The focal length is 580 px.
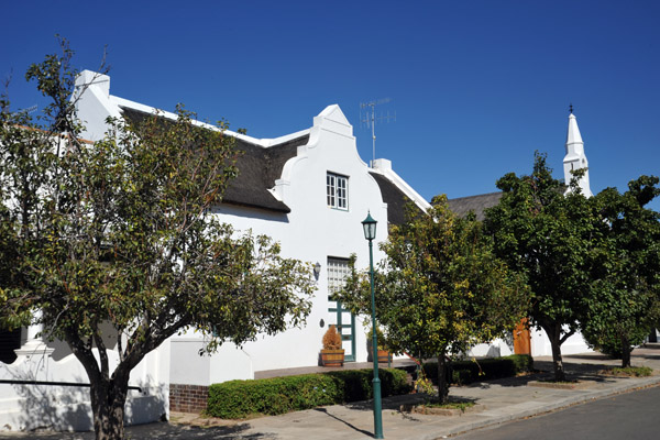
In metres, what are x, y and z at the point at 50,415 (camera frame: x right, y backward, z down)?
(-5.78, -11.95, 4.03)

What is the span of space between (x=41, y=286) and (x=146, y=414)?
7171 mm

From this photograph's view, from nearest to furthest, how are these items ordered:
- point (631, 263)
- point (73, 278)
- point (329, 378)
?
1. point (73, 278)
2. point (329, 378)
3. point (631, 263)

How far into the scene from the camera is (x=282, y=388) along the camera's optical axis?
570 inches

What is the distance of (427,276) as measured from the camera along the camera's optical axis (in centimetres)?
1409

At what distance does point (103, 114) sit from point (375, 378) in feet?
38.2

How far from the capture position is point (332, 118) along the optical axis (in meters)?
22.5

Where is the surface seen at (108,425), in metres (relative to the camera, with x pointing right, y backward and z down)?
(-3.30, -8.61, 3.05)

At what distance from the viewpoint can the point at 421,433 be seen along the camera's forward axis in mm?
11797

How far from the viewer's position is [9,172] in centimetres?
773

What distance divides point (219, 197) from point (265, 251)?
118 cm

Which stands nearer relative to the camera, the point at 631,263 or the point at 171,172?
the point at 171,172

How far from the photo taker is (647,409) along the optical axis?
1469cm

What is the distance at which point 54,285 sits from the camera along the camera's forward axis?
723 centimetres

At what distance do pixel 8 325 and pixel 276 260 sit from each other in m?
4.18

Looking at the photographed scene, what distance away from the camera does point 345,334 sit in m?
21.4

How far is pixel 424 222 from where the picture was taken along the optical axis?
47.0ft

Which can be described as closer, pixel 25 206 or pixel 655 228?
pixel 25 206

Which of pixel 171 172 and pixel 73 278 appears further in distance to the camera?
pixel 171 172

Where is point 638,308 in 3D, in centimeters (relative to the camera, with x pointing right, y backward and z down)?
(1066, -2000, 306)

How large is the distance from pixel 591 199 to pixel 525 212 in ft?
9.39

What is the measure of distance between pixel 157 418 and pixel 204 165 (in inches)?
280

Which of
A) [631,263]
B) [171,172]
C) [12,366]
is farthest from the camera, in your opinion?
[631,263]
